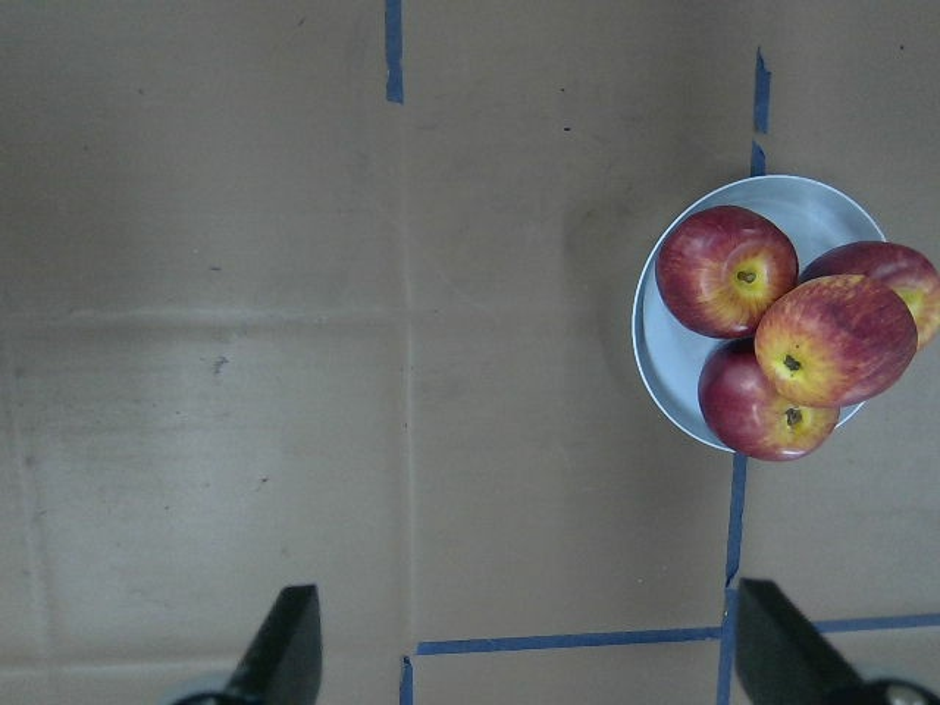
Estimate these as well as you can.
Operator here: in the gripper camera, should I jog up or down to aim at the plate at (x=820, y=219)?
Answer: Up
alignment move for the apple at (x=837, y=338)?
Answer: 17.4 cm right / 4.8 cm up
Figure out whether the plate lies left or right of the hand.
Answer: Right
If I'm looking through this camera, how far away is the plate?
Answer: Around 45.0 cm
how much further forward from the gripper tips to the apple at (x=837, y=338)
Answer: Around 19.2 cm
